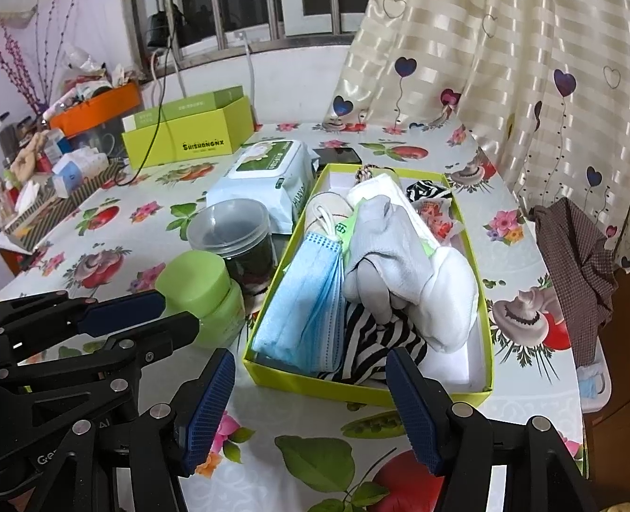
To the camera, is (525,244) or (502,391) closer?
(502,391)

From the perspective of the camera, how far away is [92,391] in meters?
0.069

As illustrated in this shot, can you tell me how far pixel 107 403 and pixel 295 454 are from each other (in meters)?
0.117

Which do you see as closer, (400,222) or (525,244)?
(400,222)

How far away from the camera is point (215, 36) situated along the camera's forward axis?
1.744 ft

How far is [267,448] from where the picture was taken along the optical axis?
14.5 cm

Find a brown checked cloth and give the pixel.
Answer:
[577,267]

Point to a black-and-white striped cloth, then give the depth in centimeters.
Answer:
[375,339], 16.8 centimeters

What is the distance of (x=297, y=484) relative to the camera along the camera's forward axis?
127mm

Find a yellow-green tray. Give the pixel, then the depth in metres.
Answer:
(356, 383), 0.157 metres

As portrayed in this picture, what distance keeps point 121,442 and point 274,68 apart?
0.703 metres

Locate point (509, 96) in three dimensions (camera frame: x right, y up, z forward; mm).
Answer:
(413, 349, 443)

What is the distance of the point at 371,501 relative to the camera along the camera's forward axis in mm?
115

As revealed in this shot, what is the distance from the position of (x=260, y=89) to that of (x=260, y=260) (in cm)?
55.6

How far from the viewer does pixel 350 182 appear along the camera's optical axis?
366 millimetres

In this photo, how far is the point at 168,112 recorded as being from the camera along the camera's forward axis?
1.548 feet

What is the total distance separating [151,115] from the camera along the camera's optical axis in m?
0.475

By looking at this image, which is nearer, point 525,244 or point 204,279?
point 204,279

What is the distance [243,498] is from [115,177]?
0.667 metres

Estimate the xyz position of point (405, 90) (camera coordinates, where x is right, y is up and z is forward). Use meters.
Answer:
(0.186, 0.342, 0.503)
